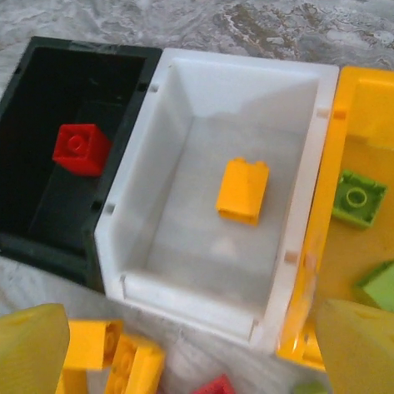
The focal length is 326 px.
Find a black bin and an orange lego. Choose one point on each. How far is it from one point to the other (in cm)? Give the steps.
Black bin: at (21, 161), depth ≈ 27.5 cm
Orange lego: at (242, 191), depth ≈ 23.5 cm
Gap across the image ≈ 18.3 cm
Depth gap = 27.5 - 23.5 = 4.0 cm
Total distance = √(gap across the image² + depth gap²) = √(18.3² + 4.0²) = 18.7 cm
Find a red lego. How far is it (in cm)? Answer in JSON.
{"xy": [82, 149], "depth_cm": 27.1}
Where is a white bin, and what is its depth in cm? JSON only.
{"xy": [196, 244], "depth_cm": 26.4}
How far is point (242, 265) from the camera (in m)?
0.25
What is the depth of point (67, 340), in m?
0.09
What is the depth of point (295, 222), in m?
0.18
